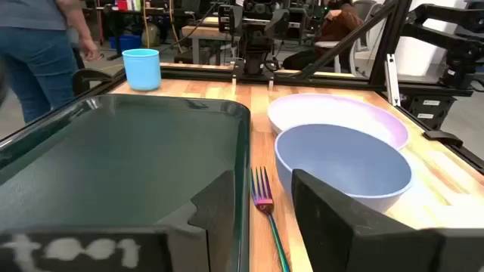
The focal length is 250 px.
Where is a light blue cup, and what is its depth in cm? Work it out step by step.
Location: (141, 68)
Endpoints: (125, 71), (160, 67)
Apparent size = √((160 - 125)² + (71 - 67)²) = 35 px
Actual size ≈ 8.4 cm
Depth = focal length × actual size / apparent size = 250 × 8.4 / 35 = 60.0 cm
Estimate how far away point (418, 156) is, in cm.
42.0
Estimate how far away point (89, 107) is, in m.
0.51
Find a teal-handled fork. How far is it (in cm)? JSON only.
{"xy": [263, 200], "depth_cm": 29.6}
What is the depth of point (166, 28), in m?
4.05
